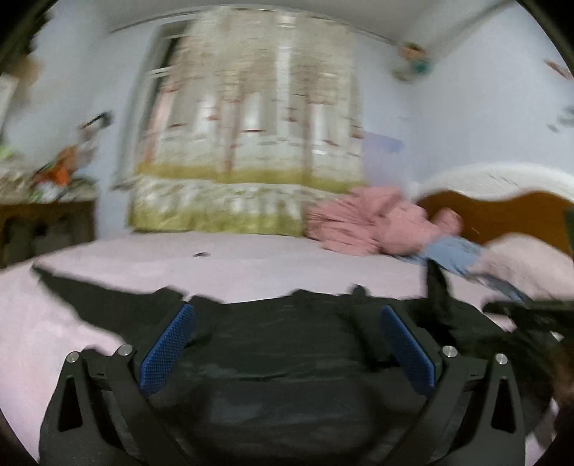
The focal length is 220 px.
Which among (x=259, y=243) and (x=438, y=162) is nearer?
(x=259, y=243)

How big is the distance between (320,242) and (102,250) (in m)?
1.105

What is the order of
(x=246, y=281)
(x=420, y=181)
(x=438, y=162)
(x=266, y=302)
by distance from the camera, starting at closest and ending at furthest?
(x=266, y=302) → (x=246, y=281) → (x=438, y=162) → (x=420, y=181)

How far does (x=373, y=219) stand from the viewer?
1.102m

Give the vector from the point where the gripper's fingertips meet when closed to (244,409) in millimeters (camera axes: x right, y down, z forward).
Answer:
(-38, 123, 28)

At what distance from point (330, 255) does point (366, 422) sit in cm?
87.6

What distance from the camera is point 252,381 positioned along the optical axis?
19.9 centimetres

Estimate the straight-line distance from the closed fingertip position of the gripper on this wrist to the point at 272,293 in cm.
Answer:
40.9

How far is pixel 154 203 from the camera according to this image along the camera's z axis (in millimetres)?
1171

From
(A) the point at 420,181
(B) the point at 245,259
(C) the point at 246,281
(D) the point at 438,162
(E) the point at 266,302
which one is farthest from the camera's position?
(A) the point at 420,181

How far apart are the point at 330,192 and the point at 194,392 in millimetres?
1398

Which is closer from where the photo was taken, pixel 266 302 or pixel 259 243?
pixel 266 302

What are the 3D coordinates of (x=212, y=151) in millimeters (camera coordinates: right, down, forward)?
(-470, -568, 1289)

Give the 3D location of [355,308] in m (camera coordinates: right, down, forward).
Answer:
(0.128, 0.125, 0.377)

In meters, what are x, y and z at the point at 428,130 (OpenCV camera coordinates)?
(1.108, -0.850, 1.299)

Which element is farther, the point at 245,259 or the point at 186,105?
the point at 186,105

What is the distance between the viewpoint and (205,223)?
1339mm

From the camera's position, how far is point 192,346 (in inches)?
9.31

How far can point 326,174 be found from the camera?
1.408 m

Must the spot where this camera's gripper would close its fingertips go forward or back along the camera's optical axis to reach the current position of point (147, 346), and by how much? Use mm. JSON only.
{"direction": "back", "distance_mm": 62}

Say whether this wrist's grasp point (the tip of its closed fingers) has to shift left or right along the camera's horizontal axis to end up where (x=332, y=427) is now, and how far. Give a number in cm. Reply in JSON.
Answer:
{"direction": "right", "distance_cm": 3.9}

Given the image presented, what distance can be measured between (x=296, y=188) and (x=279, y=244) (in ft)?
1.326

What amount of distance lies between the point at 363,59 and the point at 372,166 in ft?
3.439

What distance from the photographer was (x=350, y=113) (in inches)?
54.34

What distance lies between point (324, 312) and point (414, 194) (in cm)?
149.7

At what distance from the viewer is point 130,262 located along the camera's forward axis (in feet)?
1.949

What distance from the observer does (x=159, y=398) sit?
0.148 metres
